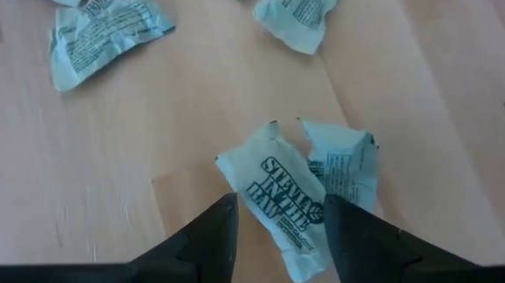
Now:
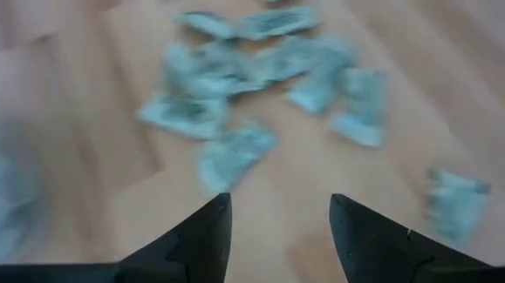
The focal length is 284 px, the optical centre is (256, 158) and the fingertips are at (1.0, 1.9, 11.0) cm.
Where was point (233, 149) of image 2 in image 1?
[102, 24]
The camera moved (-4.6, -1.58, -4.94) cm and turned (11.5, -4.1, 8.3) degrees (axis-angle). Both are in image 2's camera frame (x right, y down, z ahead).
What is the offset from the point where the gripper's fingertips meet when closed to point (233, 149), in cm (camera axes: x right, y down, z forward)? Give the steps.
Same point in image 1: (102, 24)
Lens distortion: small
With the camera's turn undone = (102, 24) rotated by (-11.5, 4.1, -8.3) degrees = (124, 111)
Disparity in x = 124 − 233 = -109 px
Pixels from centre = 124 − 256 = -132 px
Depth = (focal length × move right − pixels from centre × move ahead) ÷ disparity = (284 × (-4.6) − (-132) × (-4.94)) ÷ (-109) = (-1306.4 − 652.08) ÷ (-109) = -1958.48 ÷ (-109) = 18.0 cm
Right of the camera = (x − centre x) × depth ÷ focal length = (233 − 256) × 18.0 ÷ 284 = -1.5 cm
Down from the camera = (y − centre y) × depth ÷ focal length = (149 − 158) × 18.0 ÷ 284 = -0.6 cm
From the fingertips = (right, down, depth) − fingertips = (-1.5, -0.6, 18.0) − (1.0, 1.9, 11.0) = (-2.5, -2.5, 7.0) cm
Would the fingertips close on that exact spot? no
